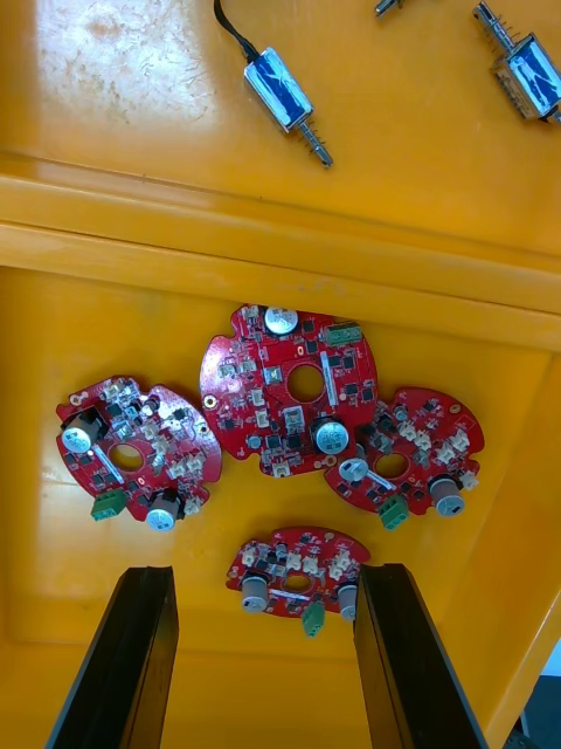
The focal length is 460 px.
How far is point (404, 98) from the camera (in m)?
0.21
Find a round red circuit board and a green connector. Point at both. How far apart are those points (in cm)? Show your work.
Round red circuit board: at (429, 433), depth ~ 25.6 cm
Green connector: at (392, 513), depth ~ 27.2 cm
Offset across the image ~ 5.2 cm
Depth offset = 27.2 - 25.6 = 1.6 cm
Total distance = sqrt(offset across the image**2 + depth offset**2) = sqrt(5.2**2 + 1.6**2) = 5.4 cm
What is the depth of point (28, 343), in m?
0.24
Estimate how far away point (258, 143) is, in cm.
20.9
